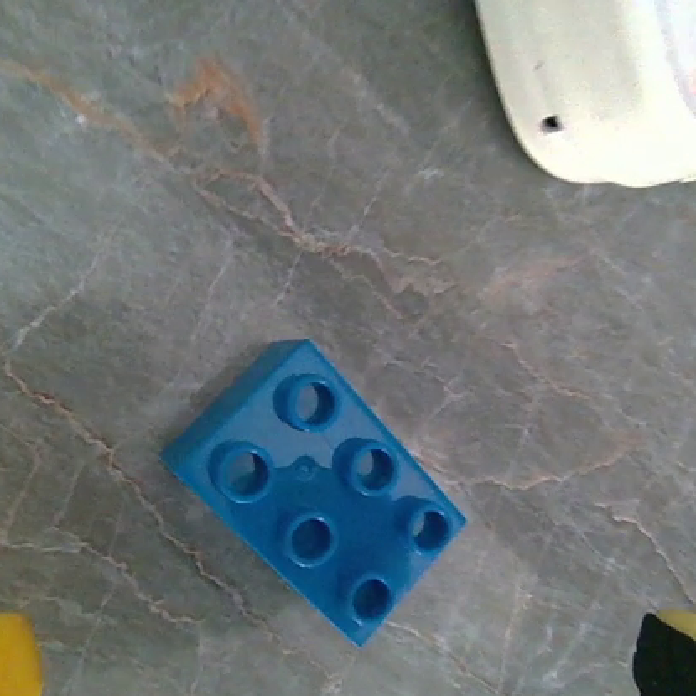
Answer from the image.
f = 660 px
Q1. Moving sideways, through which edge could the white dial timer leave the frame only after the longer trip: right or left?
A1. left

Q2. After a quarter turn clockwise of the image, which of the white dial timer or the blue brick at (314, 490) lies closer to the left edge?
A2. the blue brick

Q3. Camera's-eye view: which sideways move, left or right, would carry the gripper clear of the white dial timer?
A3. left

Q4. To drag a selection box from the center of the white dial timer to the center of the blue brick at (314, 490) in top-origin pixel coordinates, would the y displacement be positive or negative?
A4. positive

